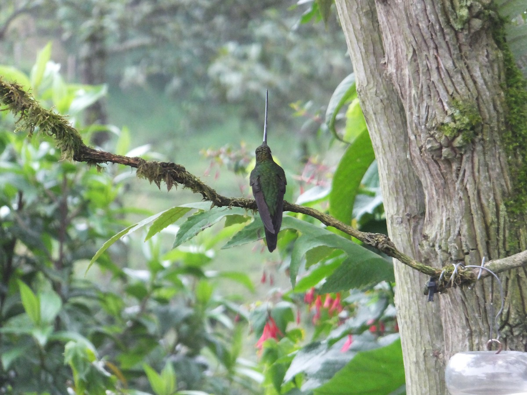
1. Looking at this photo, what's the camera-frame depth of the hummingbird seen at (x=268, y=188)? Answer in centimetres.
I'd estimate 87.6 cm.
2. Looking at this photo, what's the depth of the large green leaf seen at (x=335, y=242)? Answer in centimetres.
I'd estimate 99.3 cm.
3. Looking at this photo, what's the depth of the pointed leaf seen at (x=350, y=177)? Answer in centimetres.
I'd estimate 118.9 cm.
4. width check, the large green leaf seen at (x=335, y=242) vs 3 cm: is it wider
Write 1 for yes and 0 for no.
1
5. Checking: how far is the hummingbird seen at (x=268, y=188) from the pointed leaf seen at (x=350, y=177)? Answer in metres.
roughly 0.338 m
